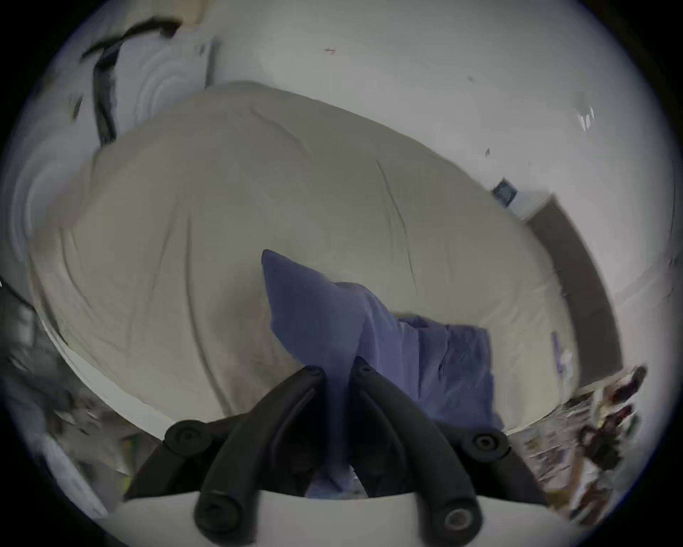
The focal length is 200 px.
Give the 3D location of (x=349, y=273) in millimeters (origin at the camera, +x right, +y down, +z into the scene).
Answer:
(10, -1, 290)

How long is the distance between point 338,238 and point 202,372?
0.265 meters

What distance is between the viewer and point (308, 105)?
0.634 metres

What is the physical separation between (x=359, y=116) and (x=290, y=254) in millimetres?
876

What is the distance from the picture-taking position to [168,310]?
18.4cm

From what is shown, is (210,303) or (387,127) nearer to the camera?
(210,303)

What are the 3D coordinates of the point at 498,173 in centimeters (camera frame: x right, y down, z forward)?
(95.2, -60.9, 87.9)

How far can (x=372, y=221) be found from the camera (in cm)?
36.2

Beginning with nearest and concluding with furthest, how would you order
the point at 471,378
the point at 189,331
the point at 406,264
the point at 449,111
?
the point at 189,331 < the point at 471,378 < the point at 406,264 < the point at 449,111

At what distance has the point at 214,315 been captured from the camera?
0.204 meters

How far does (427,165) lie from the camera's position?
2.188ft

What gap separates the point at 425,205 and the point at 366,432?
516mm

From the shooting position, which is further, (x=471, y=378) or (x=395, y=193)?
(x=395, y=193)

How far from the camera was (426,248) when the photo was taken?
0.381 metres

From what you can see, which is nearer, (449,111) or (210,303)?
(210,303)

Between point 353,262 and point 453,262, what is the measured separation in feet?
0.797

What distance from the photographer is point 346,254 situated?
30.5cm

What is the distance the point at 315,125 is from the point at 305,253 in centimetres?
50.1

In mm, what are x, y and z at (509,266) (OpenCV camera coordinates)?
(560, -27, 520)

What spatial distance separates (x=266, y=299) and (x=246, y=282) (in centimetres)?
3.5

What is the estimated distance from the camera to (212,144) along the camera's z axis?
1.082ft

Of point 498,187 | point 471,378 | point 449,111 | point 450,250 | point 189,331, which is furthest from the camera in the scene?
point 498,187

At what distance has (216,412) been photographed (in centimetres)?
15.8
